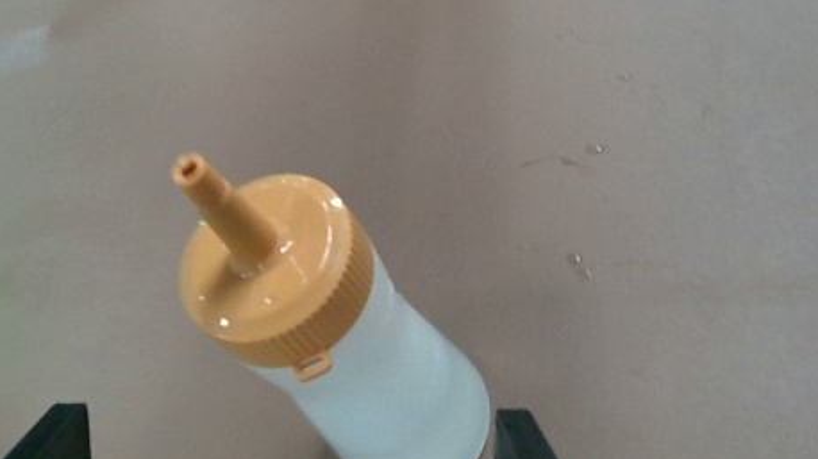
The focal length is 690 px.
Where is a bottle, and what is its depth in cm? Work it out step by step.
Pixel: (286, 279)
Opposite edges: (259, 374), (382, 264)
Size in the image = √((382 - 259)² + (374 - 264)²) = 165 px
True size ≈ 4.6 cm
Distance = focal length · true size / size in the image = 690 · 4.6 / 165 = 19.2 cm
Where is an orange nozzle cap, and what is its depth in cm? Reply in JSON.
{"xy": [250, 238], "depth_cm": 17.9}
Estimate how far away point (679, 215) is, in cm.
32.0
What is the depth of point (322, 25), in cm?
49.1
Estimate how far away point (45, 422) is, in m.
0.14
